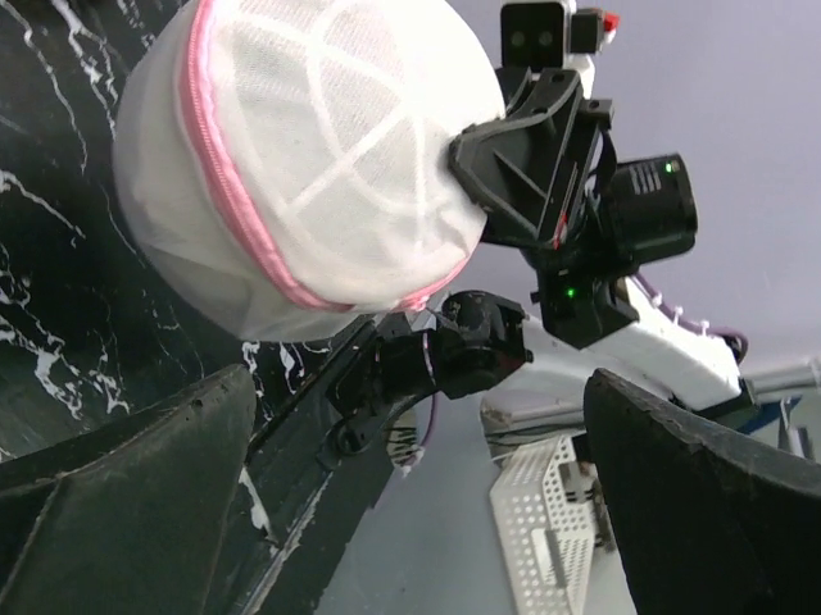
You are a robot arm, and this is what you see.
Operator: What's the distance between the gripper's fingertips and the bag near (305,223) (inches)? Return JSON.
Robot: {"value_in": 3.1}
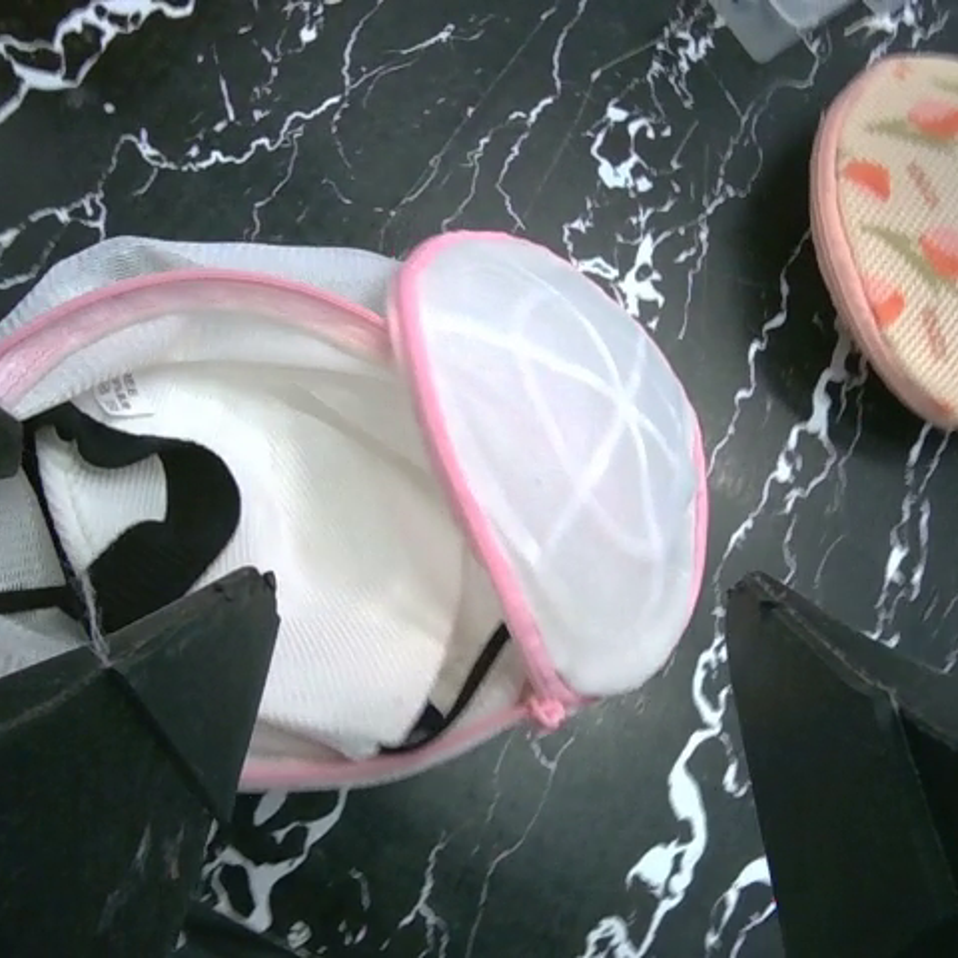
Operator: What's the distance between the gripper's fingertips and the bag near (366,424) (inches)? Return JSON.
Robot: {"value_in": 3.6}
